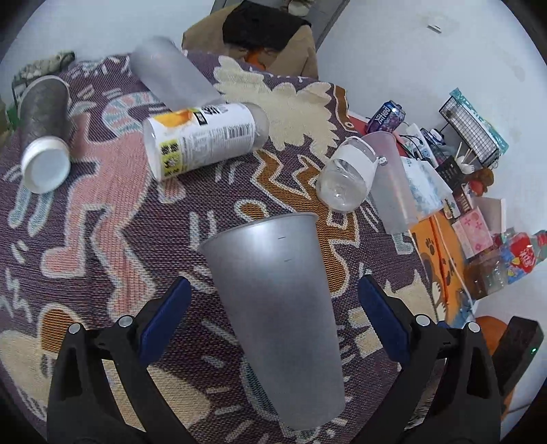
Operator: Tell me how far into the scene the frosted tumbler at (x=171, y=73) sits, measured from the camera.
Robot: 20.6 centimeters
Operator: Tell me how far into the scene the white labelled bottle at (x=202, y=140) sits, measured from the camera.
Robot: 16.9 centimeters
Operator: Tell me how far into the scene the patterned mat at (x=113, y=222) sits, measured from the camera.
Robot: 14.9 centimeters
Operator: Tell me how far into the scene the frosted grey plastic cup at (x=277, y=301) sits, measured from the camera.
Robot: 10.5 centimeters
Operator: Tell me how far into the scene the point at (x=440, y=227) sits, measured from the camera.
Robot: 42.3 centimeters
